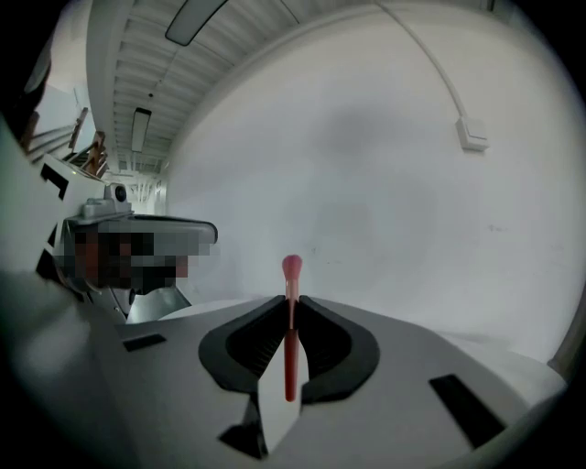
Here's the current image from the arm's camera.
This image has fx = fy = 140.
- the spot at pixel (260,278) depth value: 0.62 metres
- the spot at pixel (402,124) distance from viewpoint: 0.28 metres
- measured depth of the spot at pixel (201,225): 0.11 metres
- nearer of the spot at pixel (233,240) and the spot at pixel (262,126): The spot at pixel (262,126)
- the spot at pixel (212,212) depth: 0.82 metres
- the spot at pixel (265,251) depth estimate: 0.59 metres
